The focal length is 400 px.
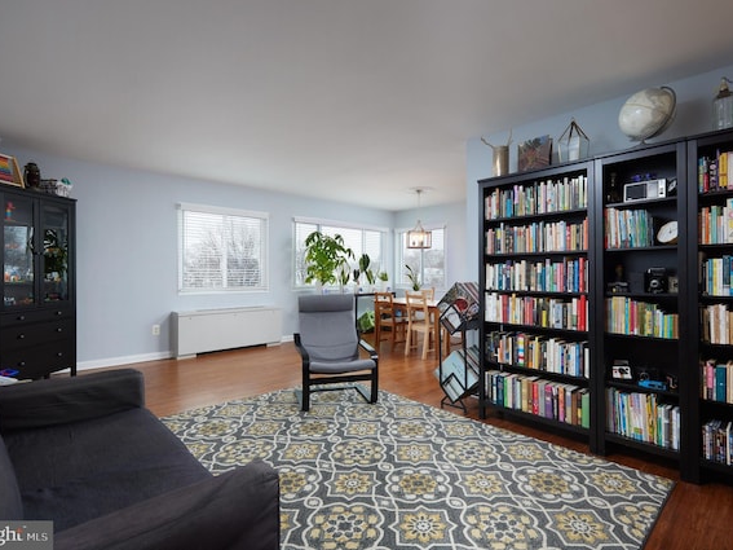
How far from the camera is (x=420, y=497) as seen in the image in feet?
6.87

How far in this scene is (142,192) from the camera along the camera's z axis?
17.2 ft

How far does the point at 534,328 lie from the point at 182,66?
3.08m

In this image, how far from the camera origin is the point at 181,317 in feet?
17.6

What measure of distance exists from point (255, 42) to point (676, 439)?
339 cm

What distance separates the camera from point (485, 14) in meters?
2.03

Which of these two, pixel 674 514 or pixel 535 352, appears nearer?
pixel 674 514

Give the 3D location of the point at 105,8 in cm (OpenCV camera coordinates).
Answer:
(-131, -133, 205)

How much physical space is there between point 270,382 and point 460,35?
3.57 metres

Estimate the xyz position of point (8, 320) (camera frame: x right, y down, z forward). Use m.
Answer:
(-3.23, 0.41, 3.72)

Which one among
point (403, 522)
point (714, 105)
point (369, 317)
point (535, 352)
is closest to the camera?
point (403, 522)

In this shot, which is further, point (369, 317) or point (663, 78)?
point (369, 317)

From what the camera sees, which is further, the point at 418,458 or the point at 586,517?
the point at 418,458

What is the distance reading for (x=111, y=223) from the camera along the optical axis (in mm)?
5009

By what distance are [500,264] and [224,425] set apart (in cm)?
252

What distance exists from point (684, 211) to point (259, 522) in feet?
8.75

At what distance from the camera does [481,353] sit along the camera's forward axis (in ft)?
10.8

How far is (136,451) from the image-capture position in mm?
1678

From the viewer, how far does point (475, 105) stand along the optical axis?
311 cm

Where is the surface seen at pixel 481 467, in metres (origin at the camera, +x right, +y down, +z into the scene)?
(0.70, 1.16, 2.40)

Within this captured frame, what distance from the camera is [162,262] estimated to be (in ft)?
17.8

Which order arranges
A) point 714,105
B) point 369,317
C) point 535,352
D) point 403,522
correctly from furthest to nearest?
point 369,317
point 535,352
point 714,105
point 403,522

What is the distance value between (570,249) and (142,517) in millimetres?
2827
